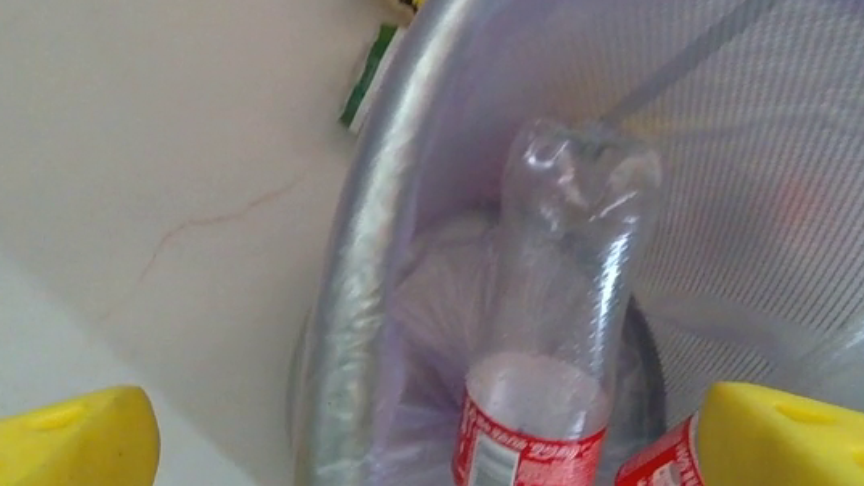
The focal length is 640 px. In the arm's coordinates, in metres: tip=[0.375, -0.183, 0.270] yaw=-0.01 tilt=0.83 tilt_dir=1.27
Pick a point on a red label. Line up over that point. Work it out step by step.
Red label: at (523, 480)
Going straight down, the gripper lands at: (276, 410)
Gap right in the image ≈ 0.085 m
Gap up in the image ≈ -0.026 m
Image right, in the arm's axes = (cos(yaw), sin(yaw)) = (cos(-0.01), sin(-0.01)) = (1.000, -0.010)
Image up, in the arm's axes = (-sin(yaw), cos(yaw)) = (0.010, 1.000)
Move = gap right × image right + gap up × image up = 0.085 × (1.000, -0.010) + (-0.026) × (0.010, 1.000) = (0.085, -0.027) m
Goal = tip + move = (0.375, -0.183) + (0.085, -0.027) = (0.460, -0.210) m
Distance to move = √(0.085² + (-0.027)²) = 0.089 m
Already lined up (within 0.02 m)? 0.089 ≥ 0.02, so no
